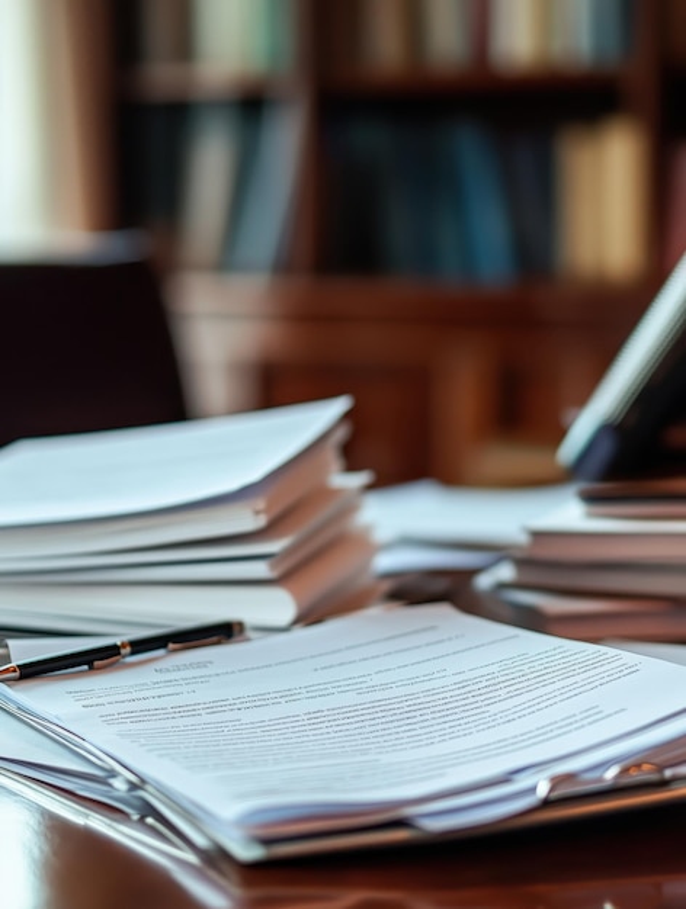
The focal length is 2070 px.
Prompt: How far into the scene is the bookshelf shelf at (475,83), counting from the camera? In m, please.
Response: 2.91

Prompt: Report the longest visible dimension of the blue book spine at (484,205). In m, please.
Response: 0.23

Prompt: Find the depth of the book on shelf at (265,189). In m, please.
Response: 3.00

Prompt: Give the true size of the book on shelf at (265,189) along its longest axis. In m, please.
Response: 0.25

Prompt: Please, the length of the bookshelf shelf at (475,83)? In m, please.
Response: 0.42

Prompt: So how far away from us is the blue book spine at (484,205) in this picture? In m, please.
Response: 2.92

